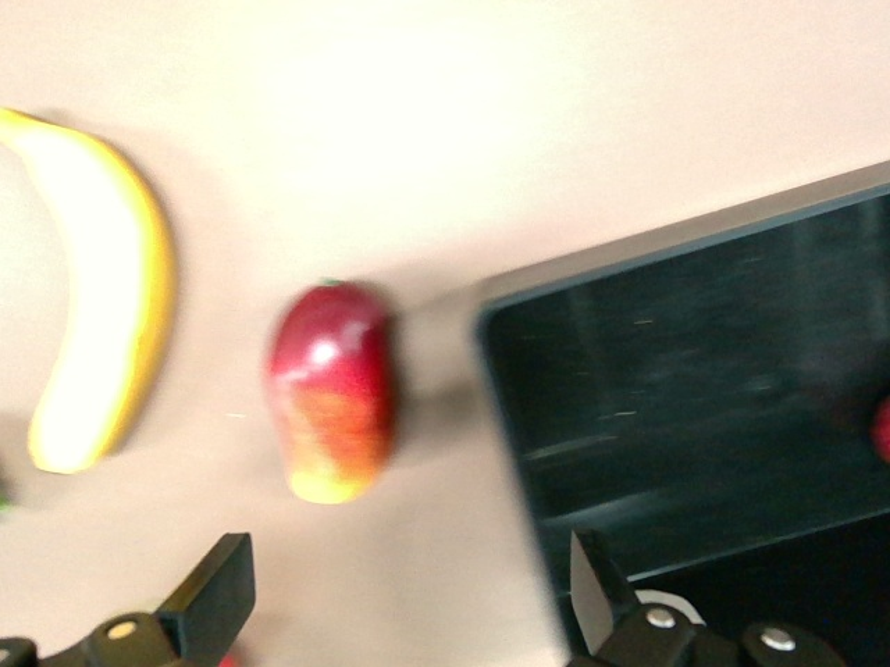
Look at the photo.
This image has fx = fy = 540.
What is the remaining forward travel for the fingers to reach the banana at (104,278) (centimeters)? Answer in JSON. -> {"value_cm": 11.6}
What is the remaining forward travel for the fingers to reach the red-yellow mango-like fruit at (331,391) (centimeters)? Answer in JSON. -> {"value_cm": 9.7}
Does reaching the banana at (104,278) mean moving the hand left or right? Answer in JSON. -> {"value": "left"}
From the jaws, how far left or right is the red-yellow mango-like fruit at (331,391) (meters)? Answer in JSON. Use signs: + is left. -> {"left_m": 0.046}
